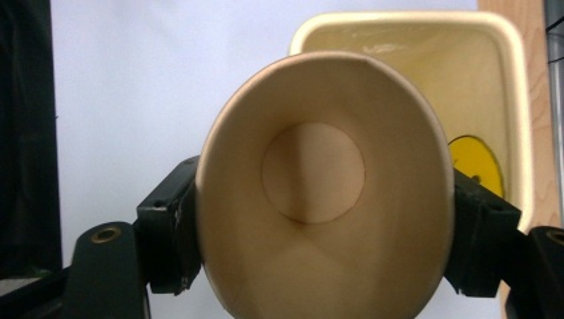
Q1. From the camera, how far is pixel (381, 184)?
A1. 4.5 in

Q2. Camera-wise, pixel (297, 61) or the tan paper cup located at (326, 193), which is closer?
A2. pixel (297, 61)

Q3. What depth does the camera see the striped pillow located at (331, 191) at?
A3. not in frame

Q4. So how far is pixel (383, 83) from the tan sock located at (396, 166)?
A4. no tan sock in view

